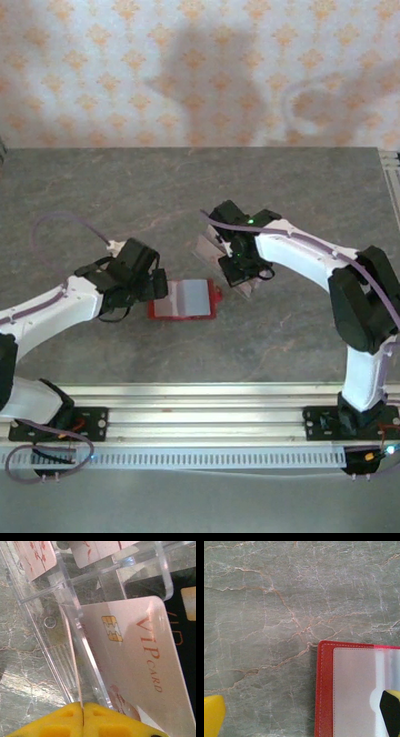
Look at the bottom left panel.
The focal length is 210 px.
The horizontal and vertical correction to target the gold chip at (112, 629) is one centimetre to the right and four centimetres up.
